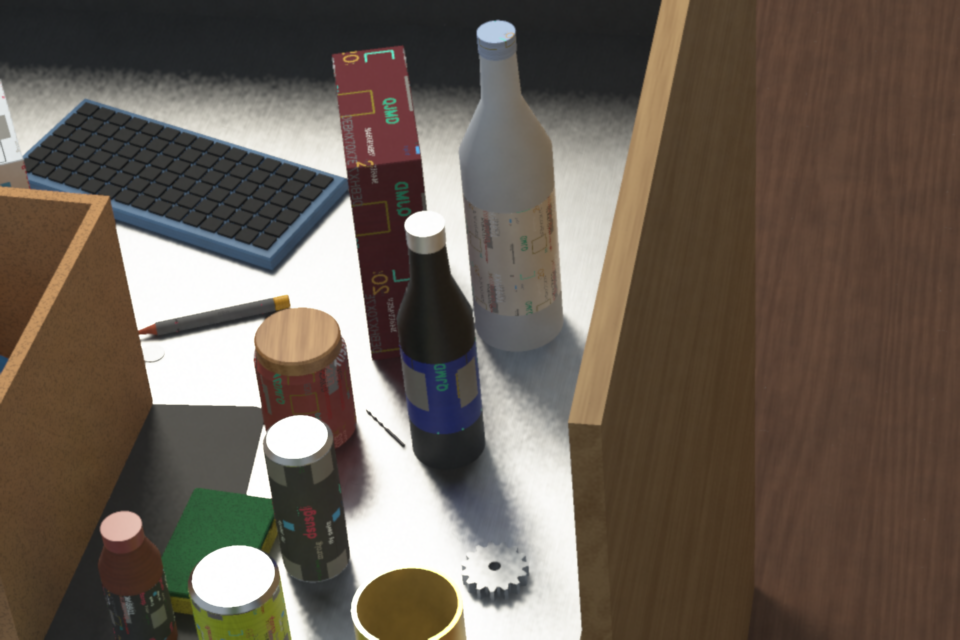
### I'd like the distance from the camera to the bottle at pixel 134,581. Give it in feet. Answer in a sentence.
In camera coordinates, the bottle at pixel 134,581 has a depth of 6.0 ft.

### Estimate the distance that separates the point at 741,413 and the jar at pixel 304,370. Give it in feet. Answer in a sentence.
The segment joining the point at 741,413 and the jar at pixel 304,370 has a length of 2.4 ft.

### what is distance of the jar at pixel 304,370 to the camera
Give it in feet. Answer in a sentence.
The jar at pixel 304,370 has a depth from the camera of 6.5 ft.

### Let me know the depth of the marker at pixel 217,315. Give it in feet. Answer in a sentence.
Looking through the camera, the marker at pixel 217,315 is about 7.1 ft away.

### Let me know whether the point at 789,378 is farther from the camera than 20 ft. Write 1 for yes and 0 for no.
0

